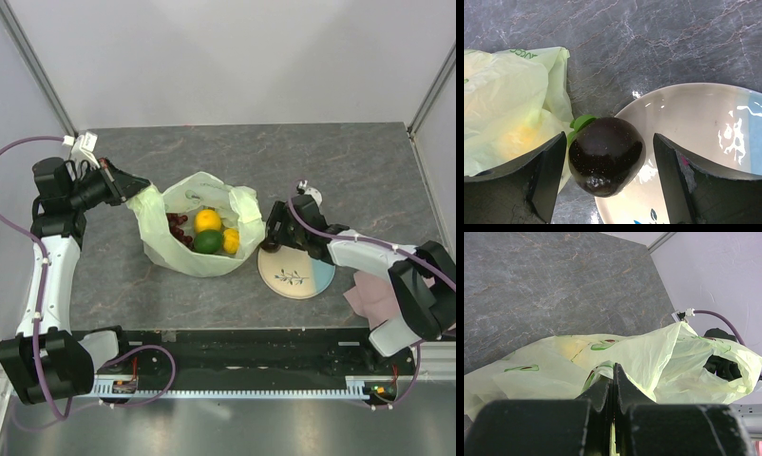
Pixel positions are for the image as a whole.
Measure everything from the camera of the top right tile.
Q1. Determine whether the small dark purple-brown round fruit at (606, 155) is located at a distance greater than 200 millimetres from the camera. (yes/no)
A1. No.

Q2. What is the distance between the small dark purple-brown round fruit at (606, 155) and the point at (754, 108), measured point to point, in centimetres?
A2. They're about 11.2 centimetres apart.

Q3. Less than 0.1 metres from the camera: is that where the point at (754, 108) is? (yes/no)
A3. No.

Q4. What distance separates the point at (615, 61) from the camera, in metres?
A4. Estimated at 0.184 metres.

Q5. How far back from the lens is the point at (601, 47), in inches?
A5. Its depth is about 7.4 inches.

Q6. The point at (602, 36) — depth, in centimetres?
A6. That's 18.6 centimetres.

